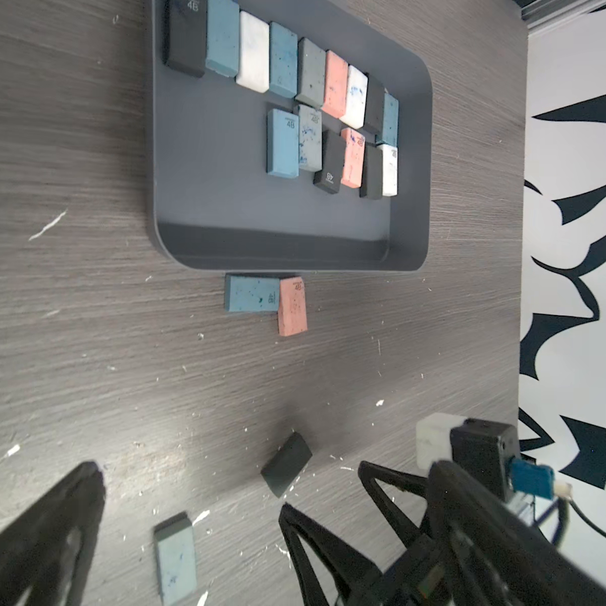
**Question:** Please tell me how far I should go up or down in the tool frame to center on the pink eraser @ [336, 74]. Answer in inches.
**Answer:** 4 in up

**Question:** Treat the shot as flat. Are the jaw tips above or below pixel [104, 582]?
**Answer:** above

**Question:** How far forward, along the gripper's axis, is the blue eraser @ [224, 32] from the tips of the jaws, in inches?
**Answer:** about 9 in

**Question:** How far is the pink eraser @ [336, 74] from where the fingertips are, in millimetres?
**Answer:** about 307 mm

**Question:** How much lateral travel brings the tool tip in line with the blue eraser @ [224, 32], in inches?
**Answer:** 1 in left

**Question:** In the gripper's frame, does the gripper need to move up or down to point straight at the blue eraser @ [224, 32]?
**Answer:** up

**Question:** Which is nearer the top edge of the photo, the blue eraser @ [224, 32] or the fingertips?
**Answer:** the blue eraser @ [224, 32]

